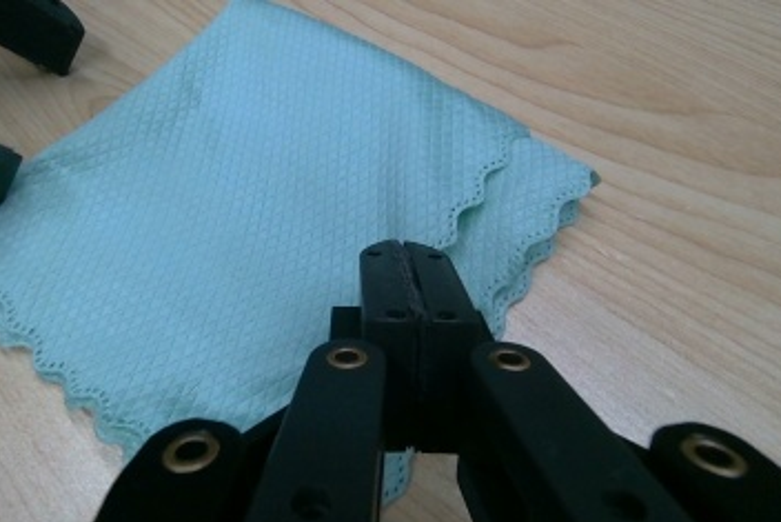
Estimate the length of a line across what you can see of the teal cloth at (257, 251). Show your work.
Physical span ≈ 12.9 cm
Endpoints: (66, 401), (460, 94)
Span in pixels = √((460 - 66)² + (401 - 94)²) = 499 px
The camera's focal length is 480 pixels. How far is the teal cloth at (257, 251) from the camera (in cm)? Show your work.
Depth = focal length × physical span / span in pixels = 480 × 12.9 / 499 = 12.4 cm
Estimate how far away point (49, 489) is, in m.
0.103
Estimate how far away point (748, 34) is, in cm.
16.8
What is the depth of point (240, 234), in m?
0.131
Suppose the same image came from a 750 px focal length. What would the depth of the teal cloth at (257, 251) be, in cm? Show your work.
Depth = focal length × physical span / span in pixels = 750 × 12.9 / 499 = 19.4 cm
